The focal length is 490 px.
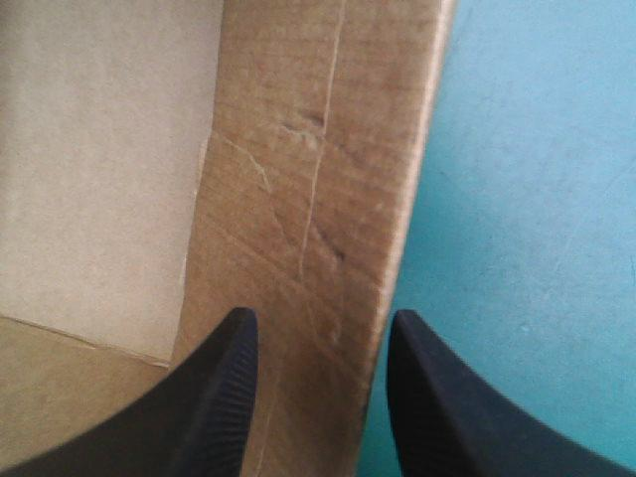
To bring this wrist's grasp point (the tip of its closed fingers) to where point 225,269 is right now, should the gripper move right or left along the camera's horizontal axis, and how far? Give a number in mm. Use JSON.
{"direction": "left", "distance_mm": 34}

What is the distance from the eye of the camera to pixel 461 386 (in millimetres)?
85

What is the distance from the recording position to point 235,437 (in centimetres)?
9.8

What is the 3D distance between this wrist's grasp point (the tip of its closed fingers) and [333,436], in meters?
0.021

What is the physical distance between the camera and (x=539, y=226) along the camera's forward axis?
20.0 centimetres

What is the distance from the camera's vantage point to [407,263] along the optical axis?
210 mm

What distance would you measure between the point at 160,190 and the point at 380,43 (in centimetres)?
14.5

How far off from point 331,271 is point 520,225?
11.4 cm

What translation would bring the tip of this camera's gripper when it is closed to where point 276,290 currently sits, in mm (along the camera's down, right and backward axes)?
(-11, -13, -18)

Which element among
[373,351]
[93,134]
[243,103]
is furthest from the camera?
[93,134]

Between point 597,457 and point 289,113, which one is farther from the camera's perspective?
point 289,113

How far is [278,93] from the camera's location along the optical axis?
0.141 metres

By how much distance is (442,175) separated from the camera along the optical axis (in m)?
0.204

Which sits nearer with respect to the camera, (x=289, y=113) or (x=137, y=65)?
(x=289, y=113)

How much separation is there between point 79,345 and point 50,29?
0.146 meters

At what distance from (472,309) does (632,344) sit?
0.063 meters

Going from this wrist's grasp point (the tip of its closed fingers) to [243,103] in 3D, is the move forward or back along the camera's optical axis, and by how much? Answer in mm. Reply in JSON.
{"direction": "forward", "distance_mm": 38}

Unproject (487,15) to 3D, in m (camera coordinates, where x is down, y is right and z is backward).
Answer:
(-0.078, 0.066, -0.193)

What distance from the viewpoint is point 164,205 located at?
223mm

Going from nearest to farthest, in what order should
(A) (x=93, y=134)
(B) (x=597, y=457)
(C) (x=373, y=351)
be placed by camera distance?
1. (B) (x=597, y=457)
2. (C) (x=373, y=351)
3. (A) (x=93, y=134)

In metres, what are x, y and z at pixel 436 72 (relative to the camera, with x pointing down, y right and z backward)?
(-0.029, 0.024, -0.098)

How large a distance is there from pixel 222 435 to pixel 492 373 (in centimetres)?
15.7

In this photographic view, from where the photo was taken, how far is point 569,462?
0.063 metres

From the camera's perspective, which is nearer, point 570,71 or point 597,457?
point 597,457

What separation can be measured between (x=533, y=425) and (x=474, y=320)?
140 mm

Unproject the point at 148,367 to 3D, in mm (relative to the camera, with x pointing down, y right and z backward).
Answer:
(71, -79, -232)

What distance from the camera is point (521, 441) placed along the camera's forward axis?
68 millimetres
